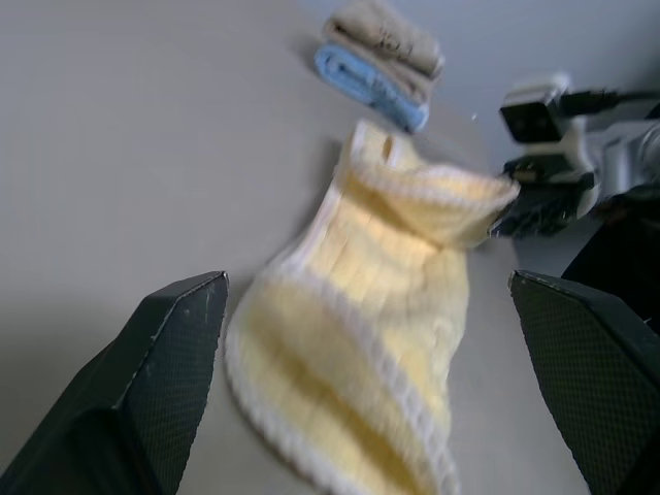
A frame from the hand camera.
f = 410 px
In this photo, of the spot at pixel (496, 271) and the spot at pixel (627, 458), the more distant one is the spot at pixel (496, 271).
The offset in depth of the spot at pixel (375, 168) relative to the spot at pixel (315, 255) is 0.056 m.
Between the spot at pixel (269, 240) and the spot at pixel (261, 318), the one more in the foreground is the spot at pixel (261, 318).
From the viewpoint of this photo, the spot at pixel (320, 54) is 0.486 m away.
Taking depth into account, the spot at pixel (496, 271) and the spot at pixel (315, 255) are 0.209 m apart.
